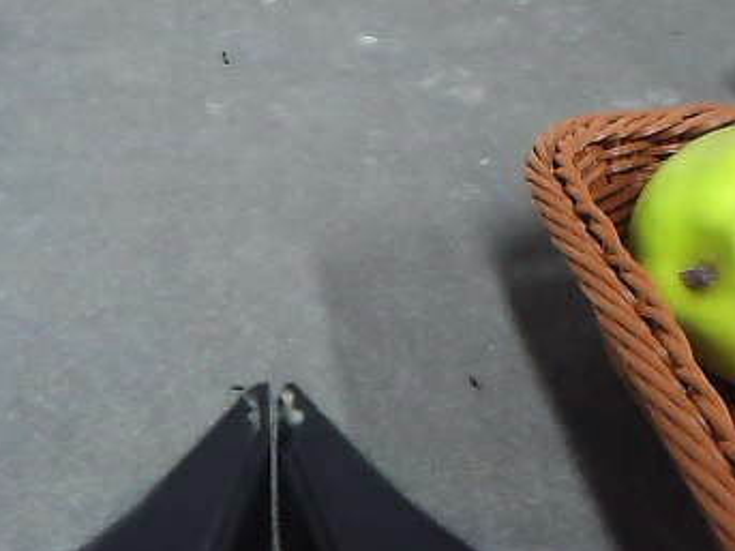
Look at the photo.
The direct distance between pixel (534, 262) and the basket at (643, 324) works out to 124 mm.
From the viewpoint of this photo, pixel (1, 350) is 307 mm away.
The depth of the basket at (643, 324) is 230 mm.
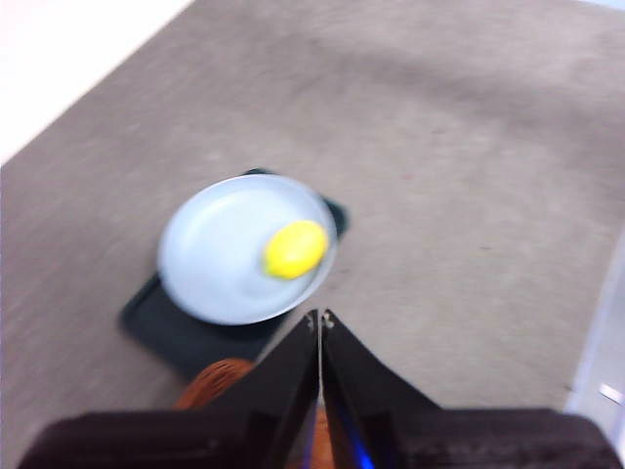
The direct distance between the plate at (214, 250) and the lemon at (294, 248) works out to 121 mm.
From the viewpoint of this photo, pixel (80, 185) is 625 mm away.
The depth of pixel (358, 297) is 500 mm.
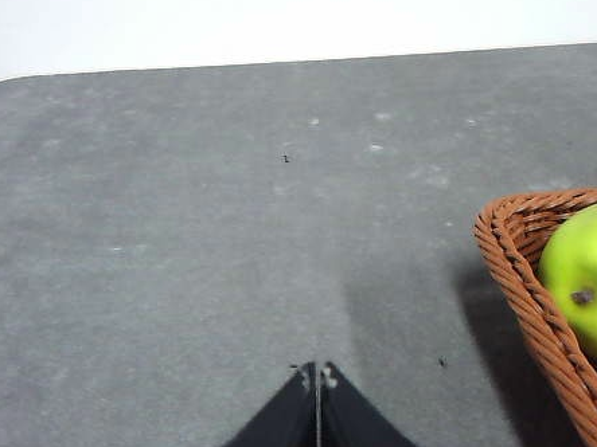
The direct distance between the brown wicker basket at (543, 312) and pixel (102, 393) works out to 199 mm.
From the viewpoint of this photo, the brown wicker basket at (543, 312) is 223 mm away.
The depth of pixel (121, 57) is 708 mm.
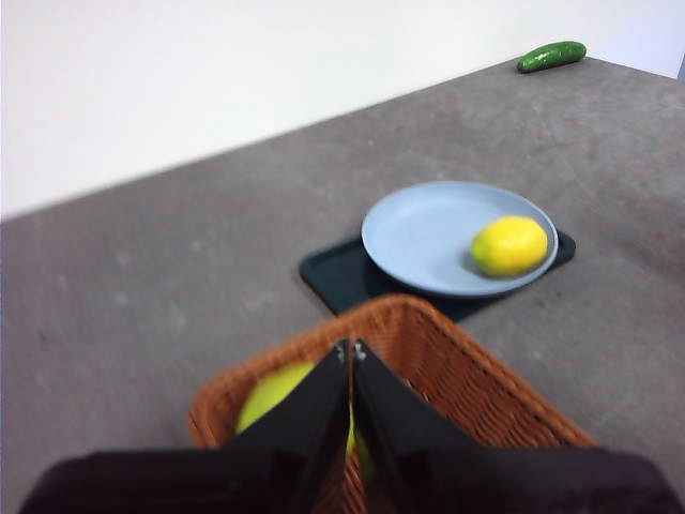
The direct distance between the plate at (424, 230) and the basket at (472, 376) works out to 249 mm.
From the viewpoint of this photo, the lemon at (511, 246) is 459 mm away.
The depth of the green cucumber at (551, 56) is 966 mm.
